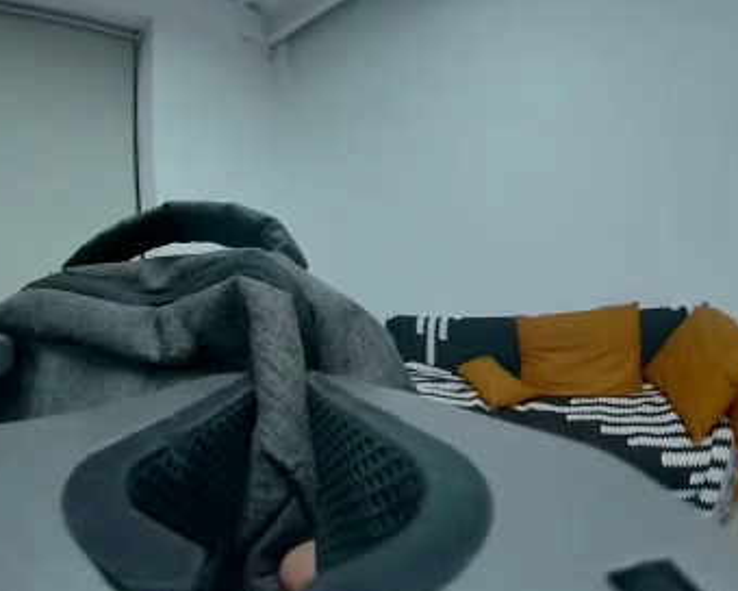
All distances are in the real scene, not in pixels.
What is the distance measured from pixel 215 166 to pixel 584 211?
2.277 meters

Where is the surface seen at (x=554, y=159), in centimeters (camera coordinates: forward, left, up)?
(173.0, -108.7, 69.6)

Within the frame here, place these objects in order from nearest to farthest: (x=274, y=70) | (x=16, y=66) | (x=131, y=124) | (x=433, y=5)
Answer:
(x=16, y=66) < (x=131, y=124) < (x=433, y=5) < (x=274, y=70)

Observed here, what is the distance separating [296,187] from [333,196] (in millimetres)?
387

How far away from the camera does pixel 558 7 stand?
1.442 metres

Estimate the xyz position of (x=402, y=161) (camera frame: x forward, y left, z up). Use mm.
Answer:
(2137, -257, 883)

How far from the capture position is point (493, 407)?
1.621 meters

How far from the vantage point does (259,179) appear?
2.256 metres

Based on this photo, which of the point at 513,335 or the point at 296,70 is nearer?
the point at 513,335

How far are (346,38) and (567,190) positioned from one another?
193.1 centimetres

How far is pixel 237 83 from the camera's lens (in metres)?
2.002

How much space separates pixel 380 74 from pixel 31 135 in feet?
7.762

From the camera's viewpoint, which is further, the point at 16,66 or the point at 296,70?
the point at 296,70

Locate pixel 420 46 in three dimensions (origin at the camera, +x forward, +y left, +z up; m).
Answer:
(1.871, -0.443, 1.639)

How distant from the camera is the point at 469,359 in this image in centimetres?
204.7

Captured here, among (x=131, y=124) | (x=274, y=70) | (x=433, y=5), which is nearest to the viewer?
(x=131, y=124)

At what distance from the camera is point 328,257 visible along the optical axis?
256.7cm

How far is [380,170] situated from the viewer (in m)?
2.221

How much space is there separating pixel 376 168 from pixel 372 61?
0.817m

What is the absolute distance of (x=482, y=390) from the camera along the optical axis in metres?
1.720

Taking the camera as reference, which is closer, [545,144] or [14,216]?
[14,216]

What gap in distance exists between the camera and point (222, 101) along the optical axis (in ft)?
6.232

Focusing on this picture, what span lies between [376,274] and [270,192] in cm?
102.7
